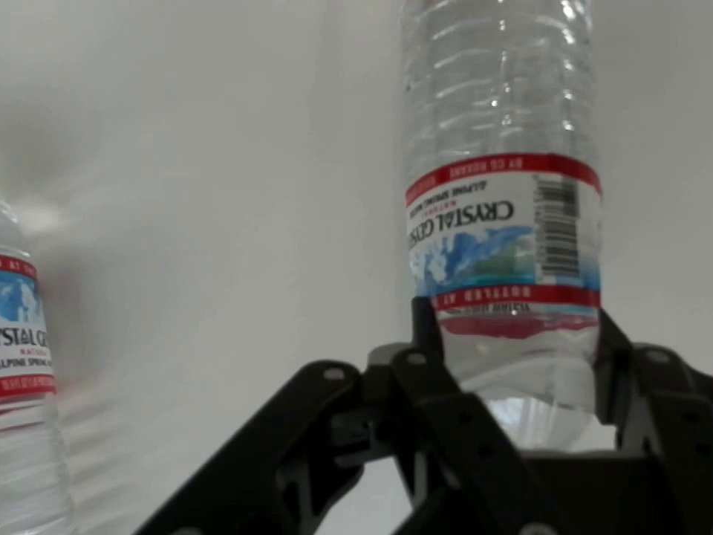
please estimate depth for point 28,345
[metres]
0.168 m

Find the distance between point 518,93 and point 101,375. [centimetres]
17.1 cm

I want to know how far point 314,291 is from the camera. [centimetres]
20.8 cm

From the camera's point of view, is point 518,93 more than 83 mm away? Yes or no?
yes

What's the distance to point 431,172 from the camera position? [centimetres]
17.3 cm

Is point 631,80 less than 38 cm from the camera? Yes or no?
yes

